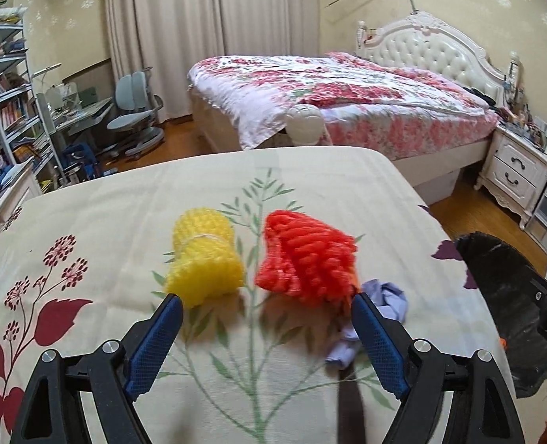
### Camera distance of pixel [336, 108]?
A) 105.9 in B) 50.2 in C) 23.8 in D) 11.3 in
C)

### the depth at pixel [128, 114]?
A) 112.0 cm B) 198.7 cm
B)

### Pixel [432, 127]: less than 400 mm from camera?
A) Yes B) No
B)

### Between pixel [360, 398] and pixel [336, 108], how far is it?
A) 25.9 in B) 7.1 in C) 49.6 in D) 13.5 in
A)

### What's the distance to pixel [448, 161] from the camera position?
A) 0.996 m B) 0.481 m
A)

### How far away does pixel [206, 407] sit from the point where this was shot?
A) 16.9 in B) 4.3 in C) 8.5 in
B)

